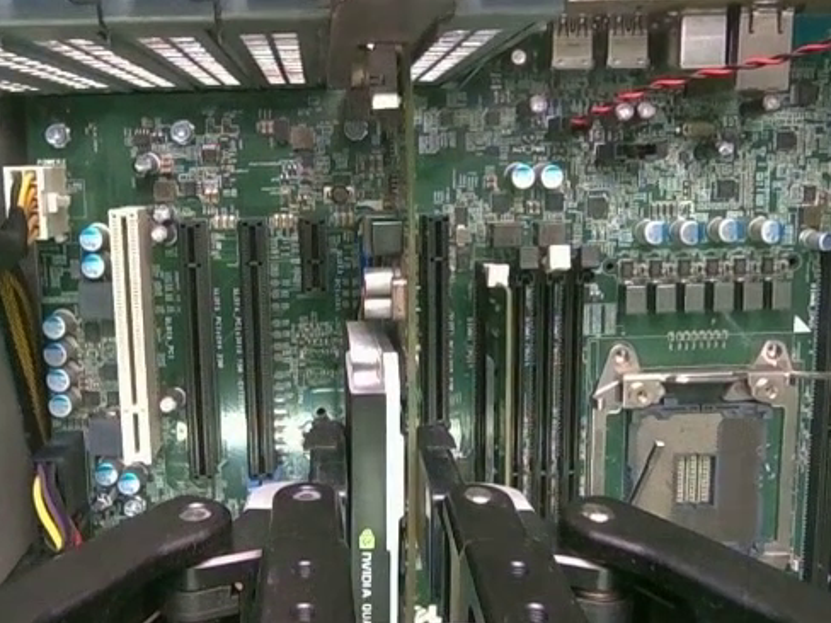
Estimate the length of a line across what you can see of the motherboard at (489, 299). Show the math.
True size ≈ 27.5 cm
Edges: (42, 292), (818, 305)
Apparent size = √((818 − 42)² + (305 − 292)²) = 776 px
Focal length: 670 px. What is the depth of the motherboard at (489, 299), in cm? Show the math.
Depth = focal length × true size / apparent size = 670 × 27.5 / 776 = 23.7 cm
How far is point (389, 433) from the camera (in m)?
0.141
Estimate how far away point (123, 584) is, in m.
0.087
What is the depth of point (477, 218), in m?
0.232
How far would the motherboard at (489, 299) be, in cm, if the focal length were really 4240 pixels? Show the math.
Depth = focal length × true size / apparent size = 4240 × 27.5 / 776 = 150.3 cm
